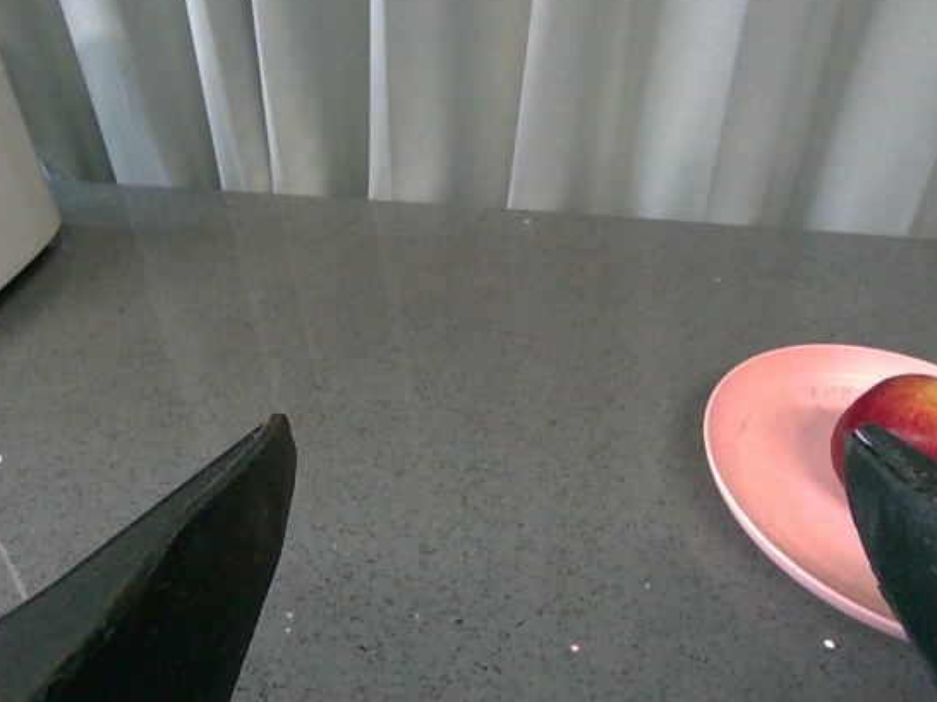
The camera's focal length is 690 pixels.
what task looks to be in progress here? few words picking or placing fruit, pink plate
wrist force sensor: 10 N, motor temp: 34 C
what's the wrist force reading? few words 10 N
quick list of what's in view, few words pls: red-yellow fruit, pink plate, speckled grey surface, pale curtain, black gripper fingers, off-white object at left
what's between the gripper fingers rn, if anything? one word nothing
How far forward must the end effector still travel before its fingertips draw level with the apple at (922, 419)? 20.2 cm
